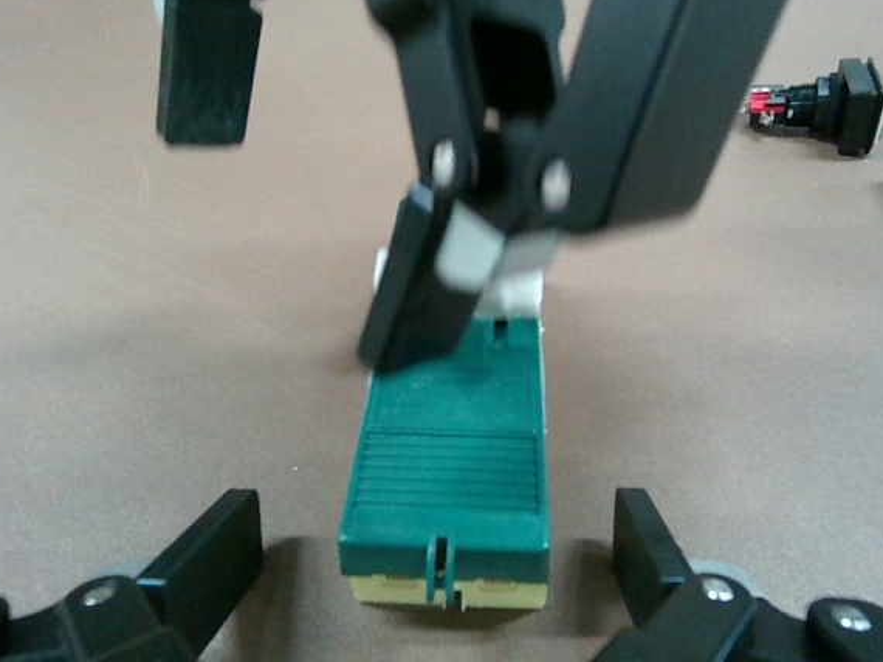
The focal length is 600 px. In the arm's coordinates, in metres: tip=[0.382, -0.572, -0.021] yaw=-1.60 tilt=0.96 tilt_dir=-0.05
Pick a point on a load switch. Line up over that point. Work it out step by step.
Load switch: at (448, 470)
Spot straight below the gripper: (438, 523)
Offset right in the image ≈ 0.004 m
Offset up in the image ≈ -0.011 m, ignoring height (the point only appears above the landing spot because of the viewpoint)
Image right, in the arm's axes = (cos(yaw), sin(yaw)) = (cos(-1.60), sin(-1.60)) = (-0.029, -1.000)
Image up, in the arm's axes = (-sin(yaw), cos(yaw)) = (1.000, -0.029)
Move = offset right × image right + offset up × image up = 0.004 × (-0.029, -1.000) + (-0.011) × (1.000, -0.029) = (-0.011, -0.004) m
Goal = tip + move = (0.382, -0.572) + (-0.011, -0.004) = (0.371, -0.576) m
Length of the move = √((-0.011)² + (-0.004)²) = 0.012 m
Lined up before moving (within 0.02 m)? 0.012 < 0.02, so yes
